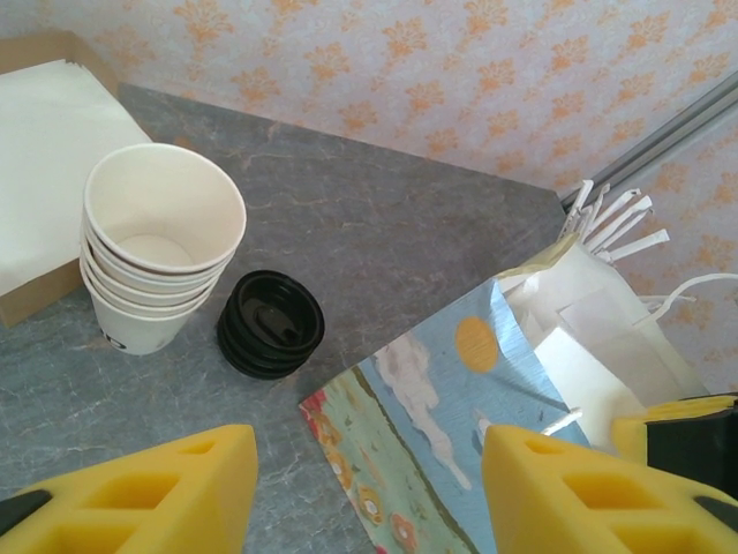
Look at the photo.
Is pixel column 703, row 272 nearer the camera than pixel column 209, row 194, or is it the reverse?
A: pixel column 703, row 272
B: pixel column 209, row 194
B
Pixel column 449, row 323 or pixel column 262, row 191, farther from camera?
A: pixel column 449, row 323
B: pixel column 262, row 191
B
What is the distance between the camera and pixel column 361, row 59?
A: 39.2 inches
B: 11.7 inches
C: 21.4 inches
C
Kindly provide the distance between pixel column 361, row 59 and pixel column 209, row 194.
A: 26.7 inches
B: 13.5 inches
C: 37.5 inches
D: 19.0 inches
B
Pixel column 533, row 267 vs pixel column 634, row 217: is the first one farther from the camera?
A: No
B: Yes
A
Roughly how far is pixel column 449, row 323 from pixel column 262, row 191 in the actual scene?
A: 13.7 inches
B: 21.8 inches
A
